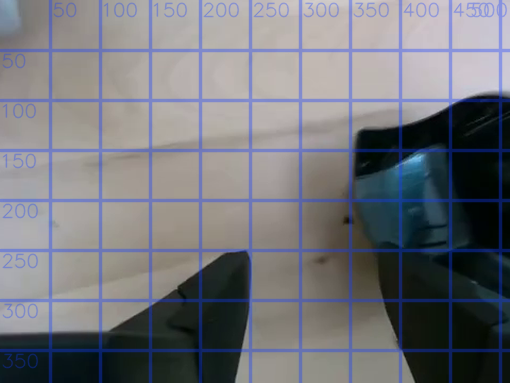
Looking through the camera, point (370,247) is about 0.158 metres away.
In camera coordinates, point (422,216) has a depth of 0.118 metres.
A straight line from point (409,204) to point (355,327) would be 0.071 metres long.
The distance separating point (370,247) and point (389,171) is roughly 0.052 metres.
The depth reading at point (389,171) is 0.119 metres.
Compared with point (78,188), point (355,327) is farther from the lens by 0.024 metres.
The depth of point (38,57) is 0.130 metres.
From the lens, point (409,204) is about 0.118 metres away.
